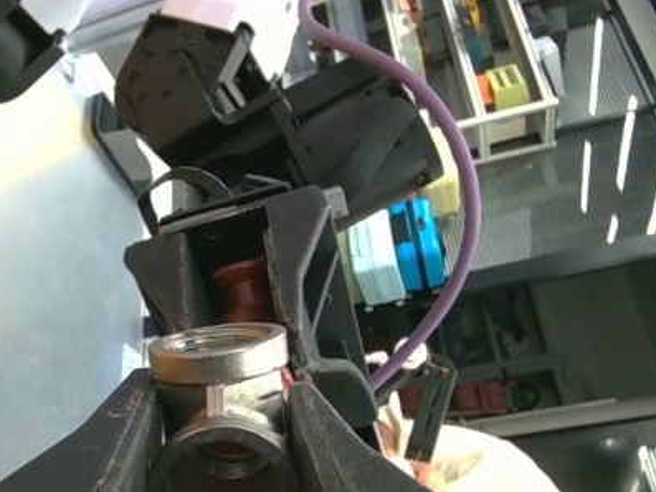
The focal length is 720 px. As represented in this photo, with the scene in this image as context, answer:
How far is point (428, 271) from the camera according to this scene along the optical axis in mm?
4230

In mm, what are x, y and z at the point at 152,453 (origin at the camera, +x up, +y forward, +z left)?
(-28, 92, 23)

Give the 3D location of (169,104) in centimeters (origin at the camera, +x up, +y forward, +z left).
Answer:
(6.9, 34.7, 7.8)

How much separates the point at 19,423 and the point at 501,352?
13.585 ft

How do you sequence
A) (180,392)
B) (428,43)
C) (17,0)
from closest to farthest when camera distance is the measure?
1. (180,392)
2. (17,0)
3. (428,43)

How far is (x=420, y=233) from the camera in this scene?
4.178 metres

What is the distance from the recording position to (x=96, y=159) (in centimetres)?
84.2

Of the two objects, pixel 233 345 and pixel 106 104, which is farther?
pixel 106 104

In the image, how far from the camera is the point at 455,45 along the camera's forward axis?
4.645 metres

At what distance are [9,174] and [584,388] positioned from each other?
4120 millimetres

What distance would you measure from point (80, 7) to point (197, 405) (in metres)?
0.410

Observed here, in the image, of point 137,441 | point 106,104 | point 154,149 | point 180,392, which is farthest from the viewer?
point 106,104

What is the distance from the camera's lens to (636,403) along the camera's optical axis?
13.375ft

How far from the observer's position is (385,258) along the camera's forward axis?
411.1 cm

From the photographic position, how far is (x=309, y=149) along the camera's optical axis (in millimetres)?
336

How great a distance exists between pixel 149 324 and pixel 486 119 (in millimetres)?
3863

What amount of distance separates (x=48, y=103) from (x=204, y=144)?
0.483 metres

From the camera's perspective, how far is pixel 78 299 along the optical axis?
0.718 m

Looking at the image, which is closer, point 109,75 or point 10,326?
point 10,326

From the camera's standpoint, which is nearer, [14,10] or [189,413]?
[189,413]

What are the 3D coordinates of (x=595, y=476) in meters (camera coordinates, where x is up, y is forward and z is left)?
(-1.241, 3.960, -1.416)

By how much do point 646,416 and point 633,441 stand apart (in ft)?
0.490

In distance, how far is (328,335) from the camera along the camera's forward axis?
26.8 cm
